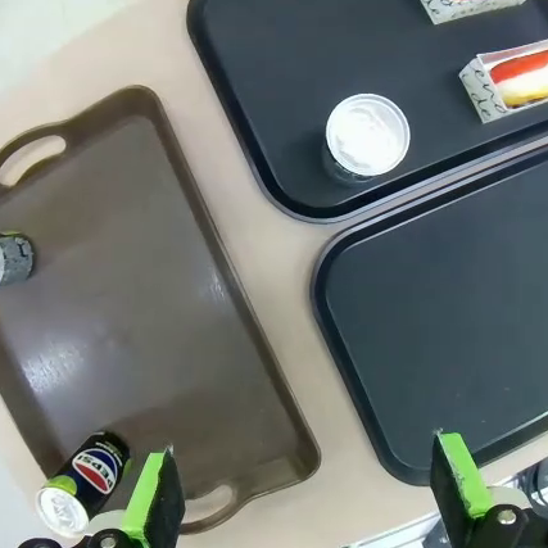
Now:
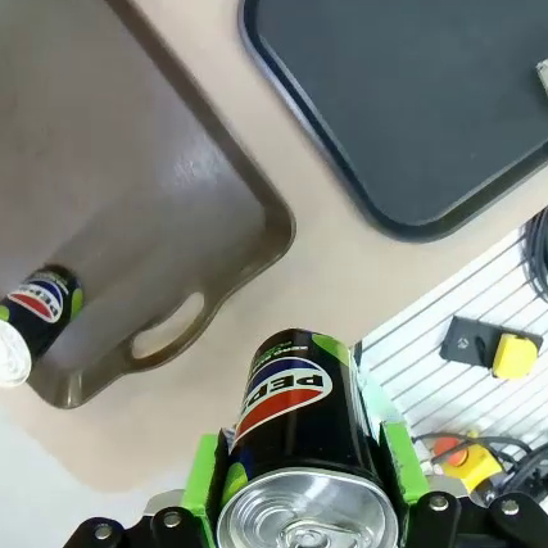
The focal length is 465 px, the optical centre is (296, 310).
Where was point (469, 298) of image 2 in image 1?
hidden
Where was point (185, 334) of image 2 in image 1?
[211, 517]
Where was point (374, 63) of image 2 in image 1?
[418, 335]
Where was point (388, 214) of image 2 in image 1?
[398, 458]
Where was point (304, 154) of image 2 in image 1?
[342, 401]
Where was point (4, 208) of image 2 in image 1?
[76, 371]
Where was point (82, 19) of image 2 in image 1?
[176, 233]
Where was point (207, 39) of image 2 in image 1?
[282, 286]
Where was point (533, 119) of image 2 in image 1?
[544, 392]
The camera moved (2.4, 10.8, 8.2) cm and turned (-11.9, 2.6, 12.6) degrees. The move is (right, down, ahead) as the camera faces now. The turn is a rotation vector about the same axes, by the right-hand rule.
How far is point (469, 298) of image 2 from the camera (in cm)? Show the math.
Match in image 1: hidden, so can't triangulate
Depth by eye ≈ 57.6 cm
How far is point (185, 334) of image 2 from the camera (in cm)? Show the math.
Match in image 1: (211, 517)
Lens distortion: too large to triangulate
Depth by eye ≈ 36.9 cm
